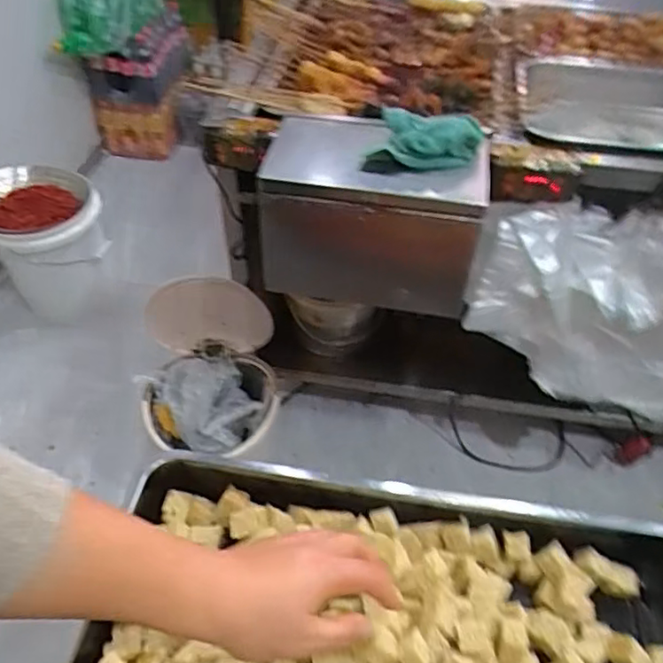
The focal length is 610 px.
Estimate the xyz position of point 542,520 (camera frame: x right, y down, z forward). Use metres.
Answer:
(0.226, 0.203, 0.658)

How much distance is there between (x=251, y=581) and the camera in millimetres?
412

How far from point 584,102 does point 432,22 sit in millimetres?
363

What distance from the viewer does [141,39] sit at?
2071 mm

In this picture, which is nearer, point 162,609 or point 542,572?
point 162,609

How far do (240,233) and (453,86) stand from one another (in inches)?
18.29

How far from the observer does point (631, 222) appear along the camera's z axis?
3.146ft

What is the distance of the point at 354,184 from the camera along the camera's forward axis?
0.820 meters

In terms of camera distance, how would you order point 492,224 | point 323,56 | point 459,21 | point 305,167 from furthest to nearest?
point 459,21 > point 323,56 > point 492,224 > point 305,167

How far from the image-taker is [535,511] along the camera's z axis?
2.172 ft

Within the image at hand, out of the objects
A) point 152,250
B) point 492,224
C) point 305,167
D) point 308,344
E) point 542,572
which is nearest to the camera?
point 542,572

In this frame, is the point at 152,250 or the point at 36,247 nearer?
the point at 36,247

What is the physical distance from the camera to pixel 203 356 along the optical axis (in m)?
1.216

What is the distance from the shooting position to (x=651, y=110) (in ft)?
3.375

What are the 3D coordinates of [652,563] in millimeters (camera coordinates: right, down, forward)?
(331, 239, 631)

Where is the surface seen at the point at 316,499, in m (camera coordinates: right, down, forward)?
(-0.016, 0.185, 0.676)

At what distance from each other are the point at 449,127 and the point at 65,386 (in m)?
1.286

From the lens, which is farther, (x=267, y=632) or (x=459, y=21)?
(x=459, y=21)

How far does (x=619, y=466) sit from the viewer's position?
152.1cm

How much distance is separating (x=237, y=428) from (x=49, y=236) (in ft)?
2.602

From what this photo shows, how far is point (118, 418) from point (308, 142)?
3.310ft

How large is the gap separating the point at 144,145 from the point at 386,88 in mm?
1641

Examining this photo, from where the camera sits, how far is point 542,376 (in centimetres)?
114.4
